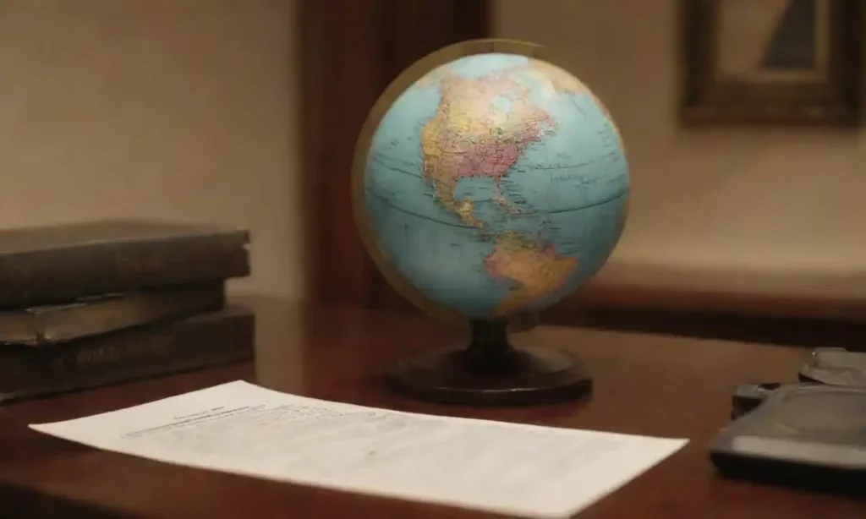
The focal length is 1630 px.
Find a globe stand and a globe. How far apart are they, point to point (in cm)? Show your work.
Globe stand: pixel (490, 373), depth ~ 123.3 cm
Globe: pixel (489, 183), depth ~ 114.8 cm
Offset in the image plane ~ 14.0 cm
Depth offset = 123.3 - 114.8 = 8.5 cm
Total distance = sqrt(offset in the image plane**2 + depth offset**2) = sqrt(14.0**2 + 8.5**2) = 16.4 cm
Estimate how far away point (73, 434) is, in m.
1.106
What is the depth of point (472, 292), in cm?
118.6
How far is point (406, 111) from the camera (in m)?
1.198
